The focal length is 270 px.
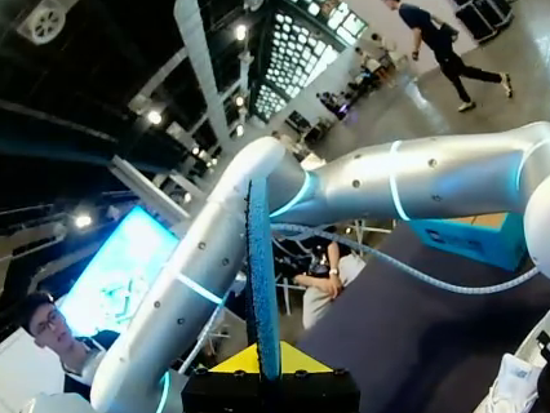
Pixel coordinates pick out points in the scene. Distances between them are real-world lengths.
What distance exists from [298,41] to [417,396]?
27.107ft

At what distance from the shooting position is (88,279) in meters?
1.513

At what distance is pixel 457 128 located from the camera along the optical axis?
2590mm

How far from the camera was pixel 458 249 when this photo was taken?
0.594 m

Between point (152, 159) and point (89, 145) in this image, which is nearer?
point (89, 145)

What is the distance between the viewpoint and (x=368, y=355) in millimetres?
637

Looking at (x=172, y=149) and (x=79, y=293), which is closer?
(x=79, y=293)

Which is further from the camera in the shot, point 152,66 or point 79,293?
point 152,66

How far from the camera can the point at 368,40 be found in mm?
5724

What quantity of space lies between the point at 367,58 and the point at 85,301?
7.654 meters

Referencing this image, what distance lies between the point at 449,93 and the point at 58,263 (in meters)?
9.303

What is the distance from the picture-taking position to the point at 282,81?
25.424 ft

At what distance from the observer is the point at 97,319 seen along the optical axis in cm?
147.2

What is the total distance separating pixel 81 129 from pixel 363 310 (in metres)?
6.469

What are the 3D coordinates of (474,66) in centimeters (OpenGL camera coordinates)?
(325.7, 248.1, -316.9)

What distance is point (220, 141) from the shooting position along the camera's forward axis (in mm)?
7872

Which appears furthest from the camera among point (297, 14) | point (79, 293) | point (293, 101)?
point (293, 101)

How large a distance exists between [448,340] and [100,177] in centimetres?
771.0

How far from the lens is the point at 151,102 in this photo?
630.8 centimetres

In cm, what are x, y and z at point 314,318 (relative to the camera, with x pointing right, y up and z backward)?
(21.7, -60.3, -138.1)

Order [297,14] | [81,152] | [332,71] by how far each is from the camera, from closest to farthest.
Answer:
[81,152]
[297,14]
[332,71]

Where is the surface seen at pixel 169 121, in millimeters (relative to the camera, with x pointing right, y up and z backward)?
(-3106, 2611, -7473)

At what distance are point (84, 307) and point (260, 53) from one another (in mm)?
8192
